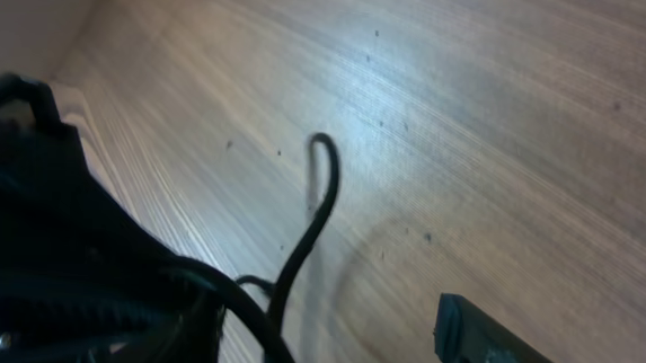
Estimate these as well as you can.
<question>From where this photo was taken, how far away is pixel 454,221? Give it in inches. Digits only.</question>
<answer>12.5</answer>
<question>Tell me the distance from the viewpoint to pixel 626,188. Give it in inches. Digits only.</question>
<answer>10.3</answer>
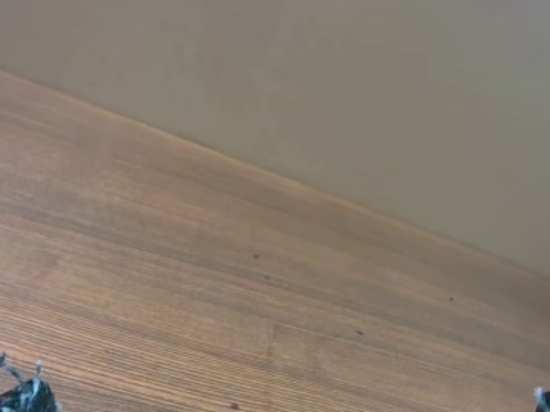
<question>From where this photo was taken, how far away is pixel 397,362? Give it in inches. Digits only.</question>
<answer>15.7</answer>
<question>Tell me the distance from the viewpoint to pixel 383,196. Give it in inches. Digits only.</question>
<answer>25.6</answer>
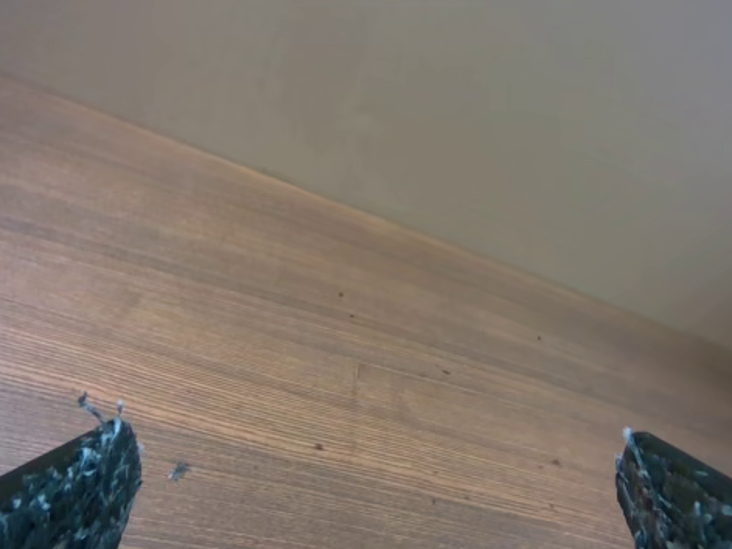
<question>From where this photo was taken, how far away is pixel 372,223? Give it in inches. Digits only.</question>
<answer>24.0</answer>
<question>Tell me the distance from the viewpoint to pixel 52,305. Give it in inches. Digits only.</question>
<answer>12.5</answer>
